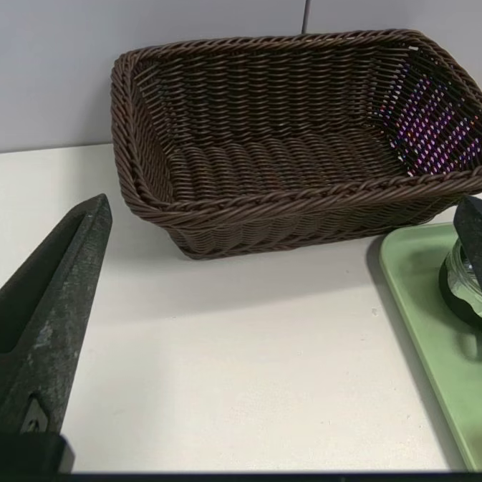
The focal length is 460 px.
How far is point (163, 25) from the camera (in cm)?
39.6
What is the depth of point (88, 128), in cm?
46.0
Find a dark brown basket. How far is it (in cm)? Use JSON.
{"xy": [307, 139], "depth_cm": 47.4}
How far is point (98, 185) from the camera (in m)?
0.439
